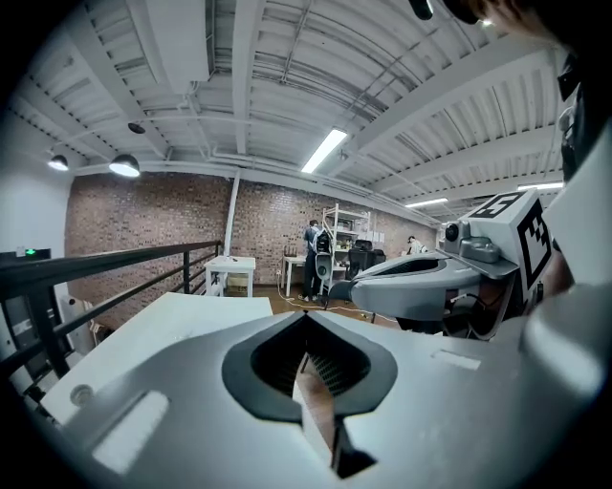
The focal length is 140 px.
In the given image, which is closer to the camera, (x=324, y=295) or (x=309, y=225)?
(x=324, y=295)

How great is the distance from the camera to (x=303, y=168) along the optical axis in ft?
7.807

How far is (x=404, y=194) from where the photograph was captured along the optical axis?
4057 millimetres

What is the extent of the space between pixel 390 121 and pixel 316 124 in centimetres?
110.7

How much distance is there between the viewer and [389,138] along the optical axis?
5.193ft

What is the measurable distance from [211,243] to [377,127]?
3131 mm

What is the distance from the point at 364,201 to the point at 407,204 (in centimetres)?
141.4

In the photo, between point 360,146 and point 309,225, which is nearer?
point 360,146

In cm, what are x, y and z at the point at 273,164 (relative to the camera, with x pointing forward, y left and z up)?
(262.0, 64.4, 150.1)

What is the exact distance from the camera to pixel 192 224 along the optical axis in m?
2.575

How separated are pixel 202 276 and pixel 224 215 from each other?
1.382 m

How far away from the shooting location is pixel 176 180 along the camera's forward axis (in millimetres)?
2397

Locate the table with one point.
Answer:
(163,329)

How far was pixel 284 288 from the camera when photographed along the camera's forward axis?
3132 mm

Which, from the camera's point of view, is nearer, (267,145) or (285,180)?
(267,145)

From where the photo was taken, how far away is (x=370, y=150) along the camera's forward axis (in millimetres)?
1965

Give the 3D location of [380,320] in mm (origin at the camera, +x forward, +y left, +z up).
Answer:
(1944, -1161, -1251)

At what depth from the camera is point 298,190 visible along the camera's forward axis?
132.40 inches
